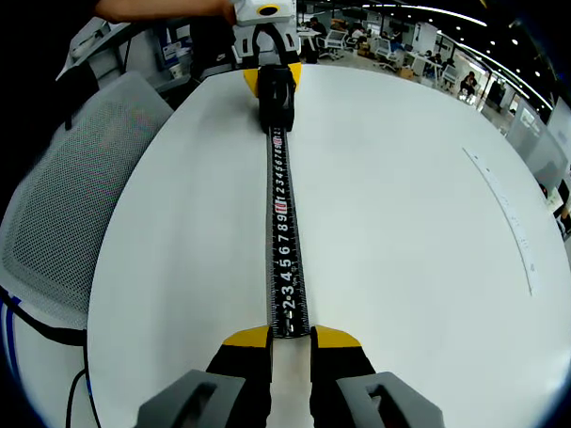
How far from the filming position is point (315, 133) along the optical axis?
0.247 metres

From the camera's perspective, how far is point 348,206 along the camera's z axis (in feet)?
0.586

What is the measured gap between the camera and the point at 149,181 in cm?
21.5

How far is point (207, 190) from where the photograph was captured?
196mm

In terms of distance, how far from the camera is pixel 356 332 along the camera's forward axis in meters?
0.117

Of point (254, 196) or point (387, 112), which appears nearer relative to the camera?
point (254, 196)

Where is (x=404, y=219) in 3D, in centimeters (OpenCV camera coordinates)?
(11.5, 0.4, 16.9)

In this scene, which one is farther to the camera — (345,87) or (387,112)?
(345,87)

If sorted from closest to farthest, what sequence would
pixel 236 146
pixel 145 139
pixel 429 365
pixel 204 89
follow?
pixel 429 365, pixel 236 146, pixel 145 139, pixel 204 89

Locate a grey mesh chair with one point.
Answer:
(78, 205)

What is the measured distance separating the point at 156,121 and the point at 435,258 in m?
0.497

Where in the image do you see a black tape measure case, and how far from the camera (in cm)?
(273,88), 21.3 cm

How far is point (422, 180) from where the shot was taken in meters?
0.200

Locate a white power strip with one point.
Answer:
(511, 219)

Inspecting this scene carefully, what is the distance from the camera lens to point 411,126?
0.276m

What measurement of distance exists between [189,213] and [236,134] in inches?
5.22

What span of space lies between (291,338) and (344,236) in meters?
0.092

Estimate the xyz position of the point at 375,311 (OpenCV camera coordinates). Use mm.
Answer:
(67, 72, 125)

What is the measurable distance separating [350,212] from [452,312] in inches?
5.50

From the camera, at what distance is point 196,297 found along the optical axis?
0.442ft
